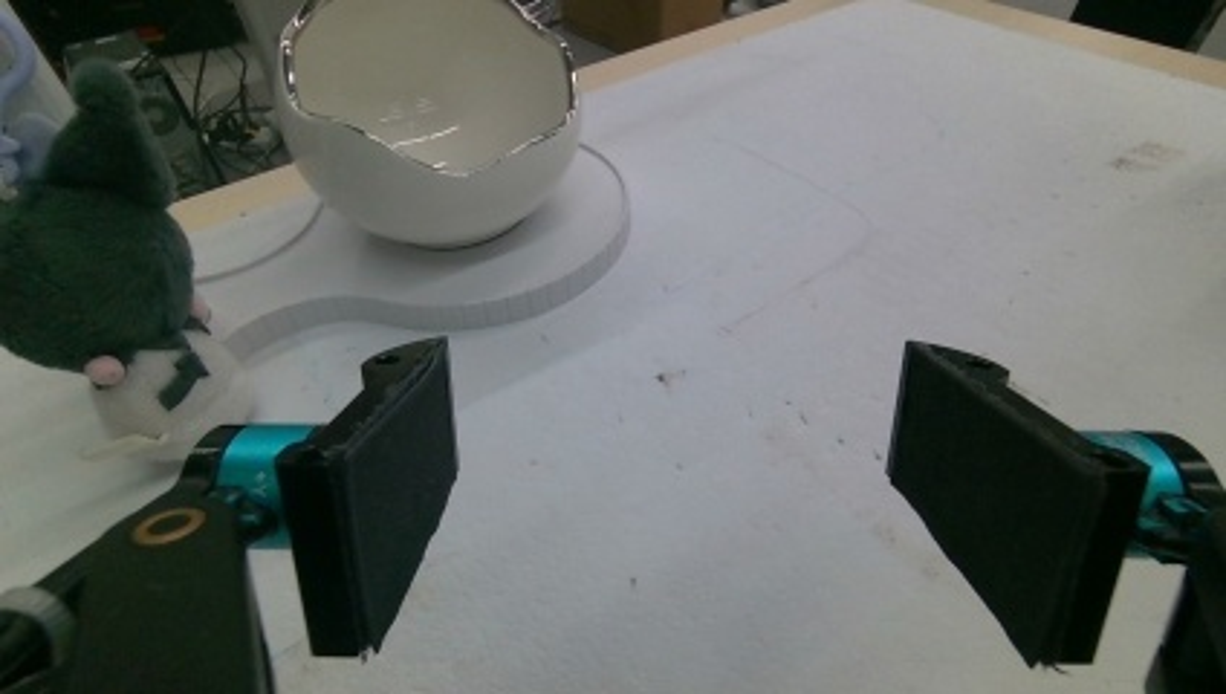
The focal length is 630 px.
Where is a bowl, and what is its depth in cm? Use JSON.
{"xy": [426, 96], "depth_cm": 33.1}
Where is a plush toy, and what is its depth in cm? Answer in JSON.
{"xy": [105, 310], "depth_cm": 19.3}
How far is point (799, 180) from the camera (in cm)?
37.3
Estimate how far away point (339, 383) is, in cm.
26.3
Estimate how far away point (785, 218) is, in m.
0.35
